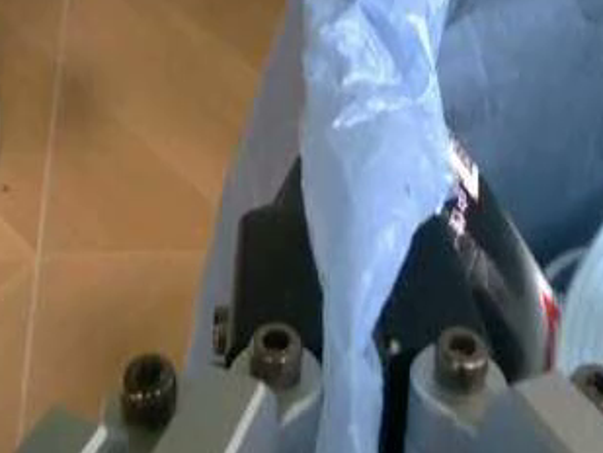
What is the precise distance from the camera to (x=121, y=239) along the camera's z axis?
565 mm

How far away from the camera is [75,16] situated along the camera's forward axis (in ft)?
2.304

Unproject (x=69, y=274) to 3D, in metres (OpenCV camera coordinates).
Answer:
(-0.199, 0.030, 0.536)

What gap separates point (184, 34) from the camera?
0.723 m

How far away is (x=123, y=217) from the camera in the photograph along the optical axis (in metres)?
0.577

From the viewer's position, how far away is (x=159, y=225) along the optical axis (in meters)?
0.581

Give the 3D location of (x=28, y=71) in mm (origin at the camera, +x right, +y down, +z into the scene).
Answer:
(-285, -122, 646)

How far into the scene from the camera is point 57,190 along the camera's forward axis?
0.577 meters

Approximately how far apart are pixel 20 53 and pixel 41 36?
0.030 metres

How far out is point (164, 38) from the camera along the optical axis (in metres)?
0.714

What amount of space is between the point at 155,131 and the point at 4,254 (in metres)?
0.174

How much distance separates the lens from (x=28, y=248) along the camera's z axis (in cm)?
54.0

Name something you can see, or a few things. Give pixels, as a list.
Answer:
- ruffled light-blue bag (383, 96)

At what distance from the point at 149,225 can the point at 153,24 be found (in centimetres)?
22.7
